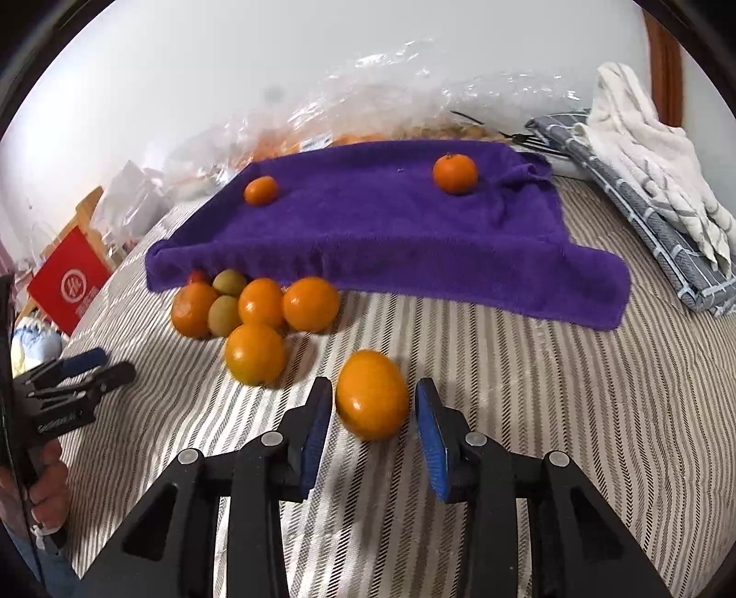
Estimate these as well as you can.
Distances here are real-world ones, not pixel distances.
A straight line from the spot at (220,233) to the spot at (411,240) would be 23.0 centimetres long.
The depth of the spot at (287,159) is 31.8 centimetres.
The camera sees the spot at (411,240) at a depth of 14.8 centimetres.
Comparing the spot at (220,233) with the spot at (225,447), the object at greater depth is the spot at (220,233).
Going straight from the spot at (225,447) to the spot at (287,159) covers 33.6 centimetres.
